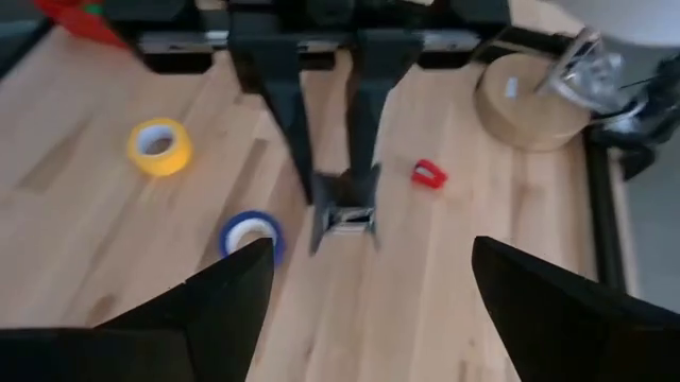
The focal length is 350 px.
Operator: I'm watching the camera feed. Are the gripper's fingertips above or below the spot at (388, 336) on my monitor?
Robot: Above
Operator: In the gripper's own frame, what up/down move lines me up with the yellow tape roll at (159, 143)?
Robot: Down 3.2 cm
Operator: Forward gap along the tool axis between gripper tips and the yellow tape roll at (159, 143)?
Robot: 29.2 cm
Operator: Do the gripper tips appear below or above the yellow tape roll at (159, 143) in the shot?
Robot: Below
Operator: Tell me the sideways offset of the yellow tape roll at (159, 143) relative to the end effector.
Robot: Left 22.6 cm
